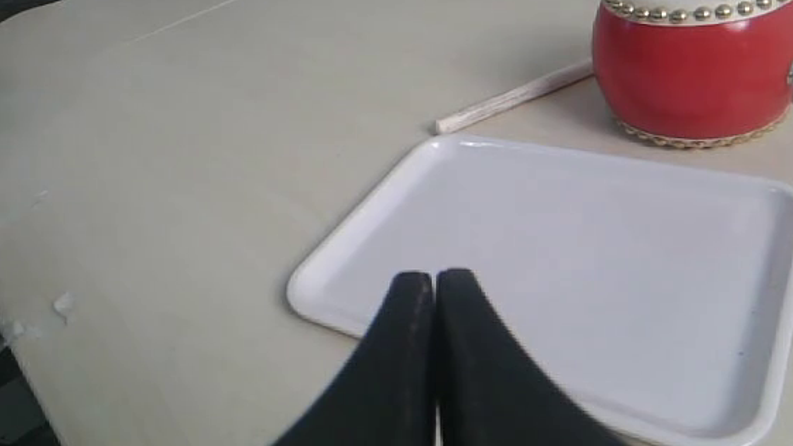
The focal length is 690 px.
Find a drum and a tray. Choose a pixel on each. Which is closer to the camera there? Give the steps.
Drum: at (701, 37), depth ≈ 42.8 cm
Tray: at (645, 277), depth ≈ 38.4 cm
Comparison: 38.4 < 42.8
Answer: tray
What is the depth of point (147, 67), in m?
0.789
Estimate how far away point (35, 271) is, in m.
0.487
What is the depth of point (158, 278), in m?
0.456
